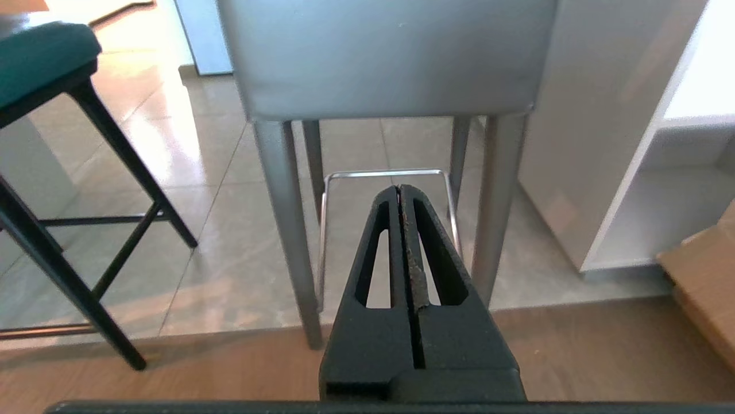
front-most of the grey stool at (385, 57), the spot at pixel (60, 64):
The grey stool at (385, 57).
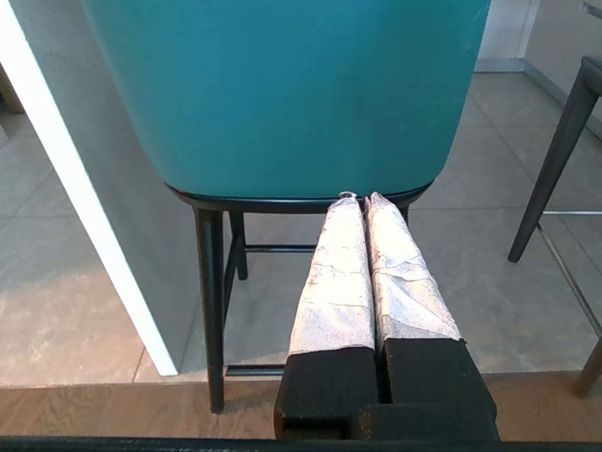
front-most of the spot at pixel (278, 117), the spot at pixel (24, 25):
The spot at pixel (278, 117).
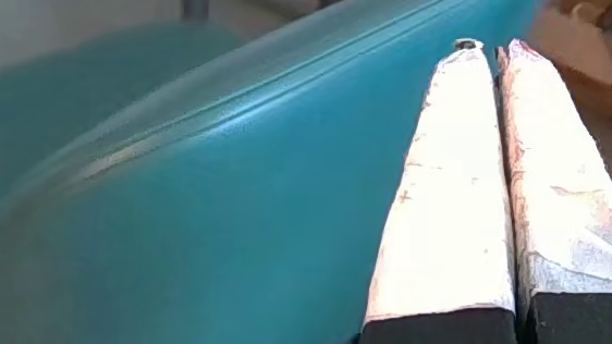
front-most of the spot at pixel (60, 318), the spot at pixel (576, 56):
The spot at pixel (60, 318).
